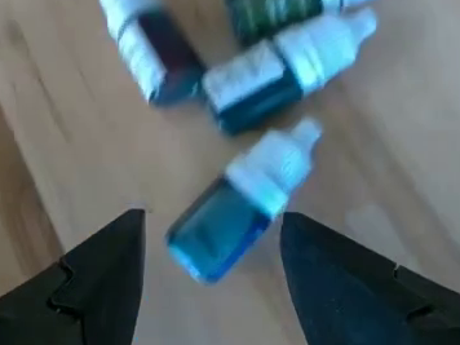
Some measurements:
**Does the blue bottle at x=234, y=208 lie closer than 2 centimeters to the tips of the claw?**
yes

